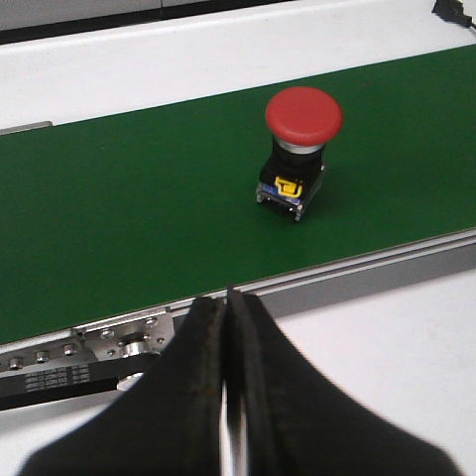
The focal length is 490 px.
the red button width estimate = 4 centimeters
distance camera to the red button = 23 centimeters
